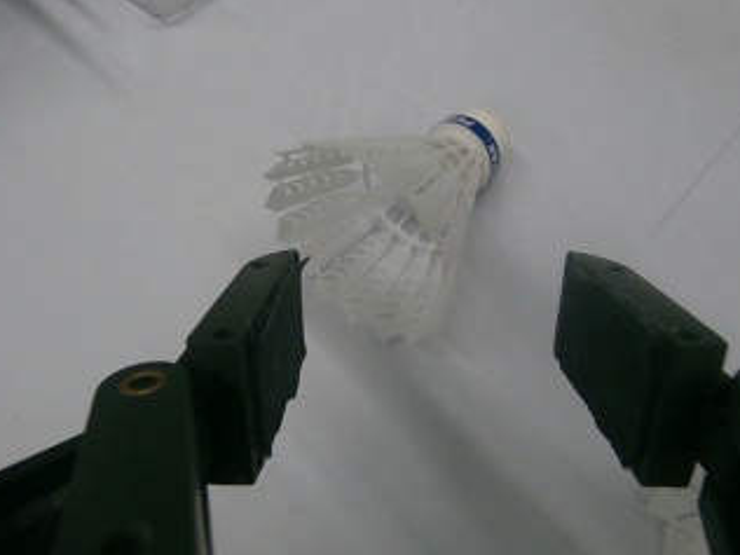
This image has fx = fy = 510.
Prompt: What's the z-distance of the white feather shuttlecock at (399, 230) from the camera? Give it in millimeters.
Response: 166 mm

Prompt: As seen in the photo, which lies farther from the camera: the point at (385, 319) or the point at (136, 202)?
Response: the point at (136, 202)

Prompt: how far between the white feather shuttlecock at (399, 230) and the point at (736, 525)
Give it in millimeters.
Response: 120 mm

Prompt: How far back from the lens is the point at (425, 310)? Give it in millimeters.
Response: 160 mm

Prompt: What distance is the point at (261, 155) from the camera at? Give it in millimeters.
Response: 200 mm

